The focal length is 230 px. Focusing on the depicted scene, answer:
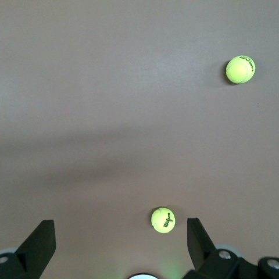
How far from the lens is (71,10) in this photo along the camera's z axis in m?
0.567

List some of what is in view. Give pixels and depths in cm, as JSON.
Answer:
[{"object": "tennis ball", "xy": [162, 221], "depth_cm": 61.9}]

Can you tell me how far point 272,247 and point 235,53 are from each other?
23.60 inches

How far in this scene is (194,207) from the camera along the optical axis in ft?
2.221

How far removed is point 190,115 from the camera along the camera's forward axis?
2.040 feet

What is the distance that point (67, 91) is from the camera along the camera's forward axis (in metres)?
0.609

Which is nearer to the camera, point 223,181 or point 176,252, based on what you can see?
point 223,181

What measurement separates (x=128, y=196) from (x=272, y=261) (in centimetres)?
59.1

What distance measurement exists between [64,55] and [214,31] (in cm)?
39.6

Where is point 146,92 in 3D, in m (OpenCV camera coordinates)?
(0.018, -0.126, 0.609)

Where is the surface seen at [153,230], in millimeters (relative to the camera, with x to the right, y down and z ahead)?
(42, 281, 692)

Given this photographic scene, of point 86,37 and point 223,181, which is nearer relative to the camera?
point 86,37

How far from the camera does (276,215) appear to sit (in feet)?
2.239

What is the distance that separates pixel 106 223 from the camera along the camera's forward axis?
68.7 cm

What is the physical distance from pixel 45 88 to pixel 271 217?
2.496 feet

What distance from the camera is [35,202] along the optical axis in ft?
2.205

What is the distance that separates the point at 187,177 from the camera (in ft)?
2.159

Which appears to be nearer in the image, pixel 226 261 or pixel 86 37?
pixel 226 261
